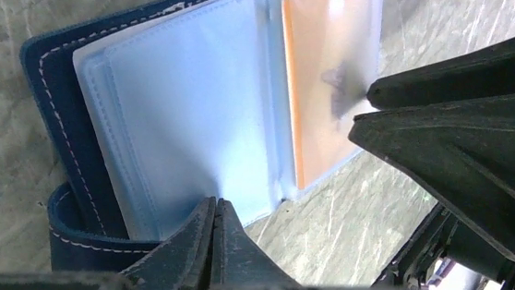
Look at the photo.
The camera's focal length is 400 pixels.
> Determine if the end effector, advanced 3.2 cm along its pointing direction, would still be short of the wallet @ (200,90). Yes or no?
no
